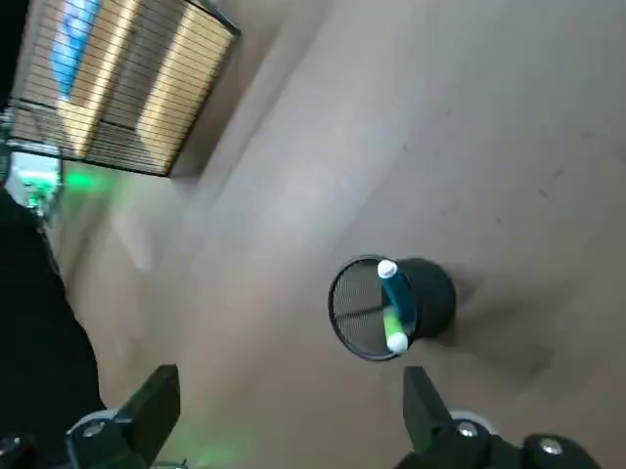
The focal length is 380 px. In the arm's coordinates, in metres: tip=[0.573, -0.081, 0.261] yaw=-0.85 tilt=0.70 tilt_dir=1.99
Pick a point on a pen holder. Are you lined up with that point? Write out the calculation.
Pen holder: pixel (430, 298)
Spot straight below the gripper: (478, 307)
Gap right in the picture ≈ -0.026 m
Gap up in the picture ≈ 0.012 m
Picture right, in the arm's axes = (cos(yaw), sin(yaw)) = (cos(-0.85), sin(-0.85)) = (0.660, -0.751)
Picture up, in the arm's axes = (-sin(yaw), cos(yaw)) = (0.751, 0.660)
Move = gap right × picture right + gap up × picture up = -0.026 × (0.660, -0.751) + 0.012 × (0.751, 0.660) = (-0.008, 0.027) m
New position = tip + move = (0.573, -0.081) + (-0.008, 0.027) = (0.565, -0.054) m
Length of the move = √((-0.008)² + 0.027²) = 0.028 m
Lined up (within 0.02 m)? 0.028 ≥ 0.02, so no
